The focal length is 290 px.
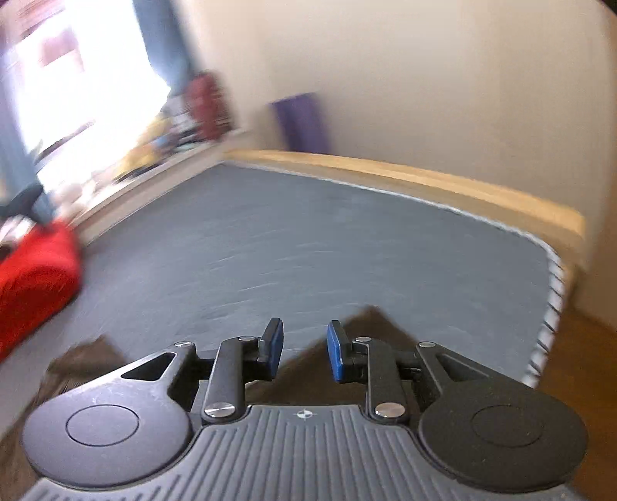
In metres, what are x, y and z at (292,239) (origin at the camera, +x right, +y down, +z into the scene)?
(-0.032, -0.046, 0.610)

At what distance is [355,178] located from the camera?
724 mm

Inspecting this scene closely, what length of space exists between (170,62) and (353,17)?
4.006 feet

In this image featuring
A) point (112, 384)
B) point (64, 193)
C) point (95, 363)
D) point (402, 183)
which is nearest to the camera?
point (112, 384)

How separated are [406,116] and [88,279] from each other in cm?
126.5

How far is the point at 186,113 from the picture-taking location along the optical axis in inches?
53.13

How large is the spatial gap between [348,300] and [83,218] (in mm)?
1319

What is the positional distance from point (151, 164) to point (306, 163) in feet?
3.058

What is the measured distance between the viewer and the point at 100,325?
0.568m

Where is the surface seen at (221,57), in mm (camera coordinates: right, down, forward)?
(-439, -1039, 1164)

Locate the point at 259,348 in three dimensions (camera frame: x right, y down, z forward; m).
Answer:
(-0.017, 0.031, 0.098)

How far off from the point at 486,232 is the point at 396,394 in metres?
0.474

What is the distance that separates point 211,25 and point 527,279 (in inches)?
64.19

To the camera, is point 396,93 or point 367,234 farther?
point 396,93

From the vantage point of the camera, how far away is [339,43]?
0.892 metres

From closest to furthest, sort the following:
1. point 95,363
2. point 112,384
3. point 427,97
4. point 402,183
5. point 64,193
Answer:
point 112,384
point 95,363
point 402,183
point 427,97
point 64,193

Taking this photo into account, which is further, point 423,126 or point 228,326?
point 423,126

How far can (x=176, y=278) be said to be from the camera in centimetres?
62.9

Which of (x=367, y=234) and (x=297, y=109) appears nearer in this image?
(x=367, y=234)

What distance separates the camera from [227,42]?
114.0 cm

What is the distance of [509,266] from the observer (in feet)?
1.175

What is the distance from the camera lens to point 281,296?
0.470 metres

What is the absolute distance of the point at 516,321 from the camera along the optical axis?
0.955 ft
